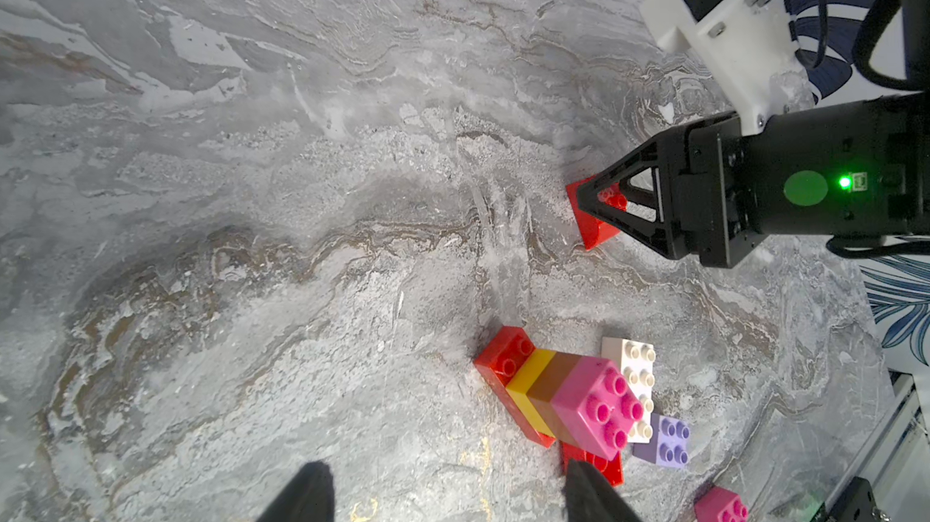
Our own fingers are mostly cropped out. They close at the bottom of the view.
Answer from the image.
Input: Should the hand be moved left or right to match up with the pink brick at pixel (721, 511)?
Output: right
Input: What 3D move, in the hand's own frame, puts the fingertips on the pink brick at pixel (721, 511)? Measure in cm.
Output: right 20.8 / down 21.7 / forward 13.3
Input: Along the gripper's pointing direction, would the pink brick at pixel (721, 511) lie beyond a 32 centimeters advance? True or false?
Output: False.
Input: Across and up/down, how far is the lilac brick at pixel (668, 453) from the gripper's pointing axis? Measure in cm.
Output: right 15.6 / down 16.1
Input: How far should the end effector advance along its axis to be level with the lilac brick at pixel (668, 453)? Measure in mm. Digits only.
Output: 137
